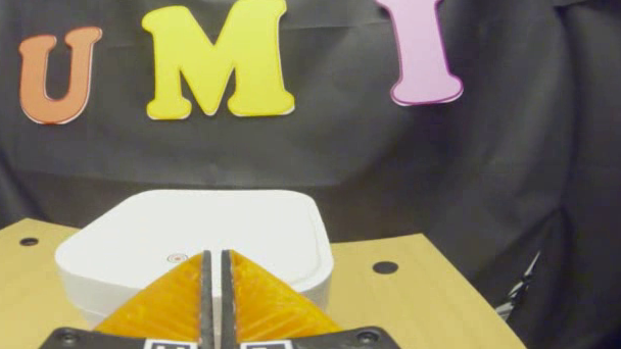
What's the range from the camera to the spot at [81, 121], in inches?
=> 26.9
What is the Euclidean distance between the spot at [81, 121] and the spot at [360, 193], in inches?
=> 28.9
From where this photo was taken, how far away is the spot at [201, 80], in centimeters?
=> 68.5
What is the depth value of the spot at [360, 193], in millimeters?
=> 759
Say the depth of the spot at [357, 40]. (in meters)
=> 0.652
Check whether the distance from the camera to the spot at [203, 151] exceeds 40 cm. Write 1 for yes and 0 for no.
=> 1
